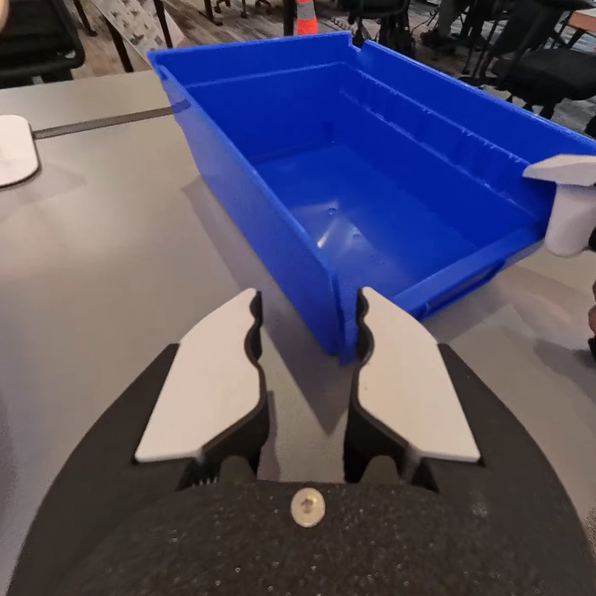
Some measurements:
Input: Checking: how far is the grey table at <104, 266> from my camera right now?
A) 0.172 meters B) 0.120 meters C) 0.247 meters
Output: C)
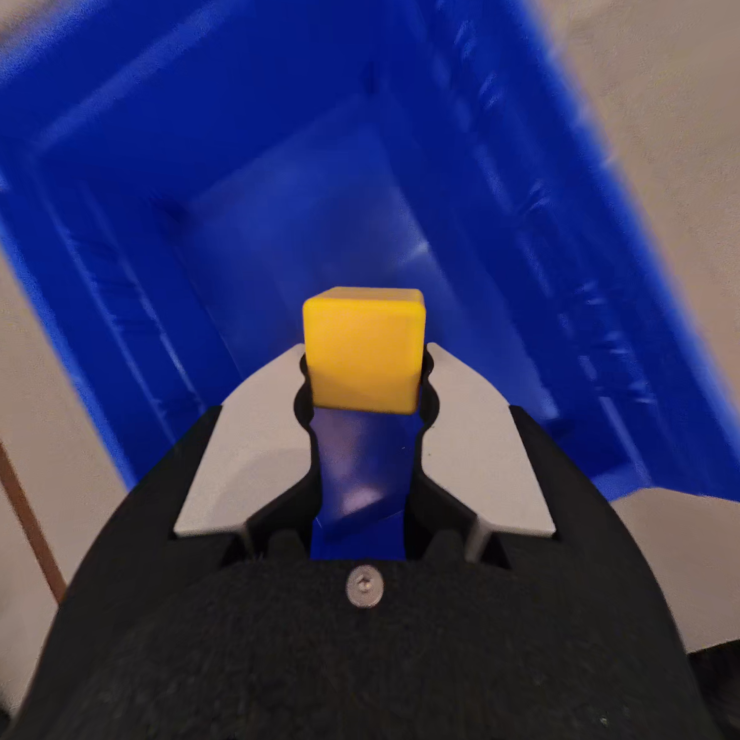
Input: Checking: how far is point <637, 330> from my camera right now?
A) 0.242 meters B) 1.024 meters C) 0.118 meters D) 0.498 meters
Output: C)
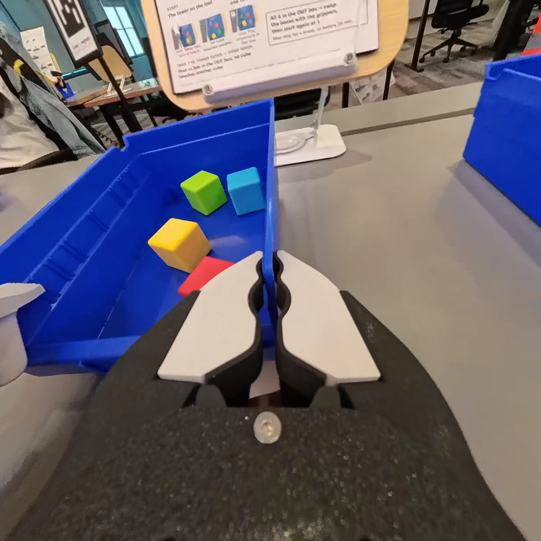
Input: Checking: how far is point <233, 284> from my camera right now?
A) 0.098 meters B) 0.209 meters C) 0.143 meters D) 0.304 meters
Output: A)
